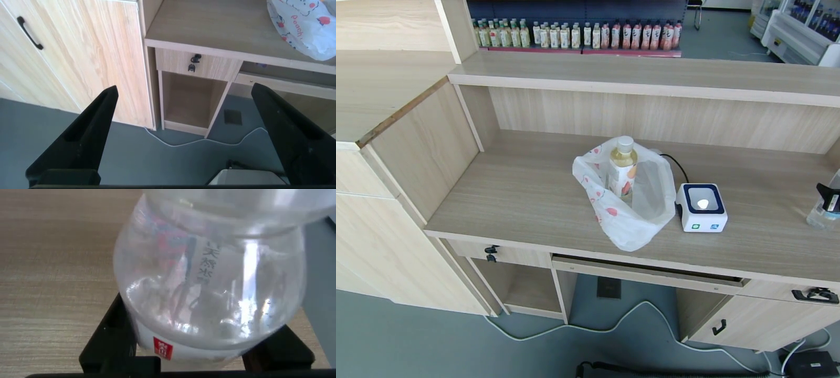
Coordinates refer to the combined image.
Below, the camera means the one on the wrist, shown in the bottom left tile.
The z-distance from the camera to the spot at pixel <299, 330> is 21.9 cm.
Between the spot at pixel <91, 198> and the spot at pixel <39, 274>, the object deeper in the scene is the spot at pixel <91, 198>.
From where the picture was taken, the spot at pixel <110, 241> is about 27.7 cm away.
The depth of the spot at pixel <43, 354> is 18.0 cm.
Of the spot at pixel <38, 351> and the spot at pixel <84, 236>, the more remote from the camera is the spot at pixel <84, 236>.
